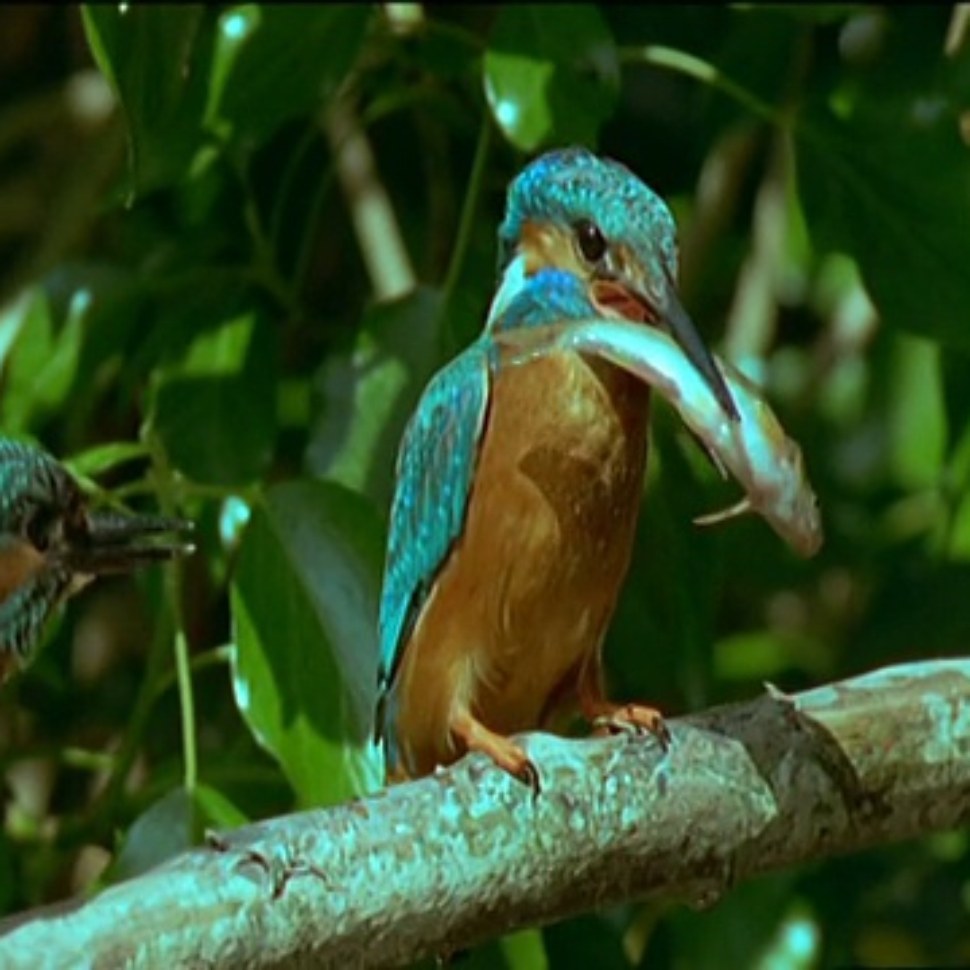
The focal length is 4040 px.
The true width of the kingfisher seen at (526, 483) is 5 centimetres.
